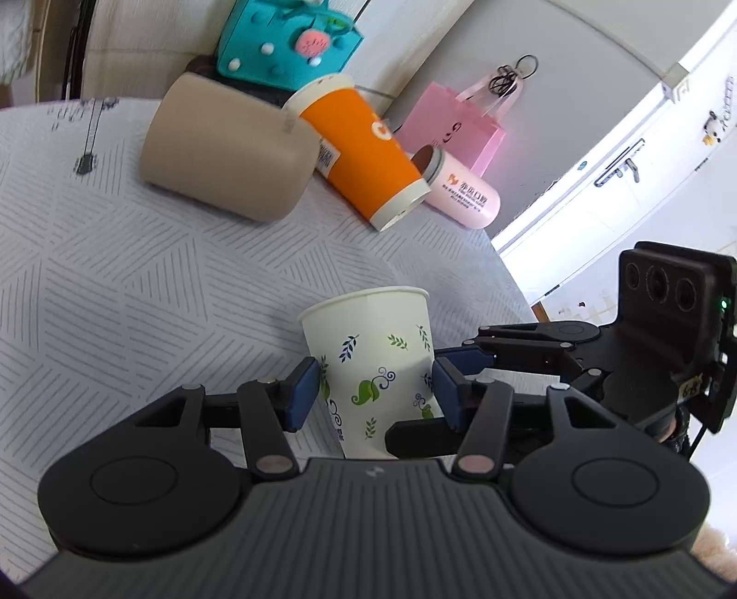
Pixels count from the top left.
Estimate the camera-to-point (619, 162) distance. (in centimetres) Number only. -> 75.8
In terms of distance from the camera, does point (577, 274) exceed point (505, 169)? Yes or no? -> Yes.
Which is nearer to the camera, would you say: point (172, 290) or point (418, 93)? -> point (172, 290)
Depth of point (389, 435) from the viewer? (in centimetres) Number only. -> 13.6
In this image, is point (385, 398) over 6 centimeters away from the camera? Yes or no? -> Yes.
